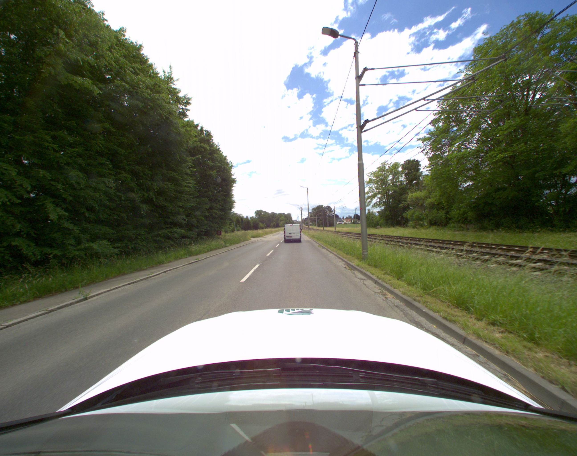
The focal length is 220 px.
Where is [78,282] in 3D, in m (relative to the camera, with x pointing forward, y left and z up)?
(7.17, 7.12, -1.82)

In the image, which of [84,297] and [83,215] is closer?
[84,297]

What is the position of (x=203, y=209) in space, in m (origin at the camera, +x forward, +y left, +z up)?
(21.41, 8.85, 1.72)

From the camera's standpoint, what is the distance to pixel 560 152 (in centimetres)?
1492

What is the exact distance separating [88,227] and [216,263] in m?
5.56

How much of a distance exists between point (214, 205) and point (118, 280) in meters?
16.0

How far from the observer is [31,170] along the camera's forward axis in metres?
7.72

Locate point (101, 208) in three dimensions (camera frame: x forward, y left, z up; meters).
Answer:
(10.12, 8.97, 0.82)

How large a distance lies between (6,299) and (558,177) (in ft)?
96.5

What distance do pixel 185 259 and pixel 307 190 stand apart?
30.2 meters

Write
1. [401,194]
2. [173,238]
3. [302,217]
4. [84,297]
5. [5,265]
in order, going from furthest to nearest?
[302,217], [401,194], [173,238], [5,265], [84,297]

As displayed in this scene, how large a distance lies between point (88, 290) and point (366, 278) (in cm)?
831

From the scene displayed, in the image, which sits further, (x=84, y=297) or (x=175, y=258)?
(x=175, y=258)

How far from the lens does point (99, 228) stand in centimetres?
1020

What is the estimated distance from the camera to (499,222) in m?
22.5

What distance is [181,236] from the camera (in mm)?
17599

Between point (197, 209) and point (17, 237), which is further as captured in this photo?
point (197, 209)

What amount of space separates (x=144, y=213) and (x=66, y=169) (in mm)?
4570

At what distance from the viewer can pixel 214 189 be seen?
24.4 meters

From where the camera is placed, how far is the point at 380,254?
7390 millimetres

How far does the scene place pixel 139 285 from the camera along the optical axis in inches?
266

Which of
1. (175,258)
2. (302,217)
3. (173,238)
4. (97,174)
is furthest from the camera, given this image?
(302,217)

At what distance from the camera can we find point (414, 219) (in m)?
36.9
